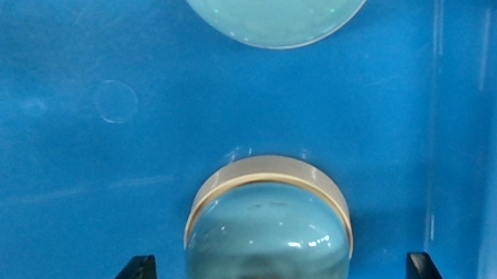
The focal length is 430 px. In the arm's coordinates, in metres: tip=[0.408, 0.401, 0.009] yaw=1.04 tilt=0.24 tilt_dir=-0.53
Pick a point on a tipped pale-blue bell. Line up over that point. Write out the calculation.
Tipped pale-blue bell: pixel (267, 247)
Spot straight below the gripper: (281, 261)
Offset right in the picture: about -0.003 m
Offset up in the picture: about 0.025 m
Picture right, in the arm's axes = (cos(yaw), sin(yaw)) = (cos(1.04), sin(1.04)) = (0.506, 0.862)
Picture up, in the arm's axes = (-sin(yaw), cos(yaw)) = (-0.862, 0.506)
Move = offset right * picture right + offset up * picture up = -0.003 * (0.506, 0.862) + 0.025 * (-0.862, 0.506) = (-0.023, 0.010) m
Goal = tip + move = (0.408, 0.401) + (-0.023, 0.010) = (0.385, 0.411) m
Length of the move = sqrt((-0.023)^2 + 0.010^2) = 0.025 m
Lined up before the move (within 0.02 m)? 0.025 >= 0.02, so no
